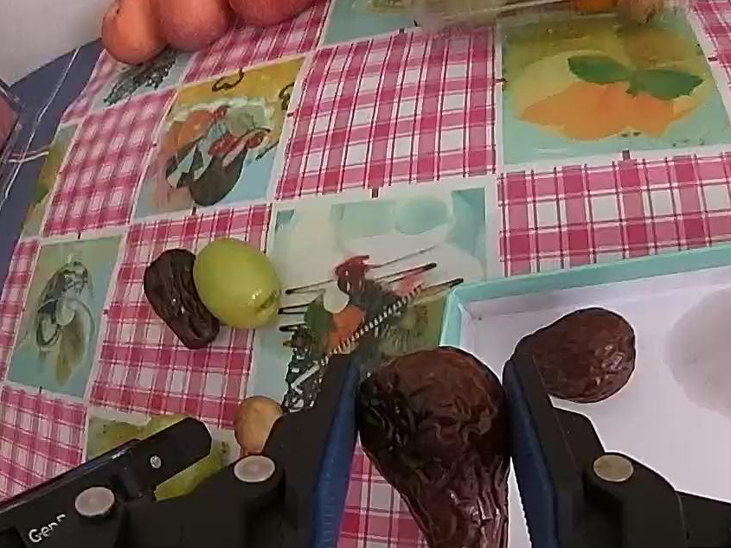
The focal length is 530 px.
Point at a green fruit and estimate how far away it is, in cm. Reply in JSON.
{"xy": [238, 285], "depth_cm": 22.7}
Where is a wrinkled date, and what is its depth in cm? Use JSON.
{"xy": [170, 289], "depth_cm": 24.4}
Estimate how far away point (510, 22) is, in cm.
29.0
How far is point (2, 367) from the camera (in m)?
0.30
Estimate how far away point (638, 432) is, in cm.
17.7
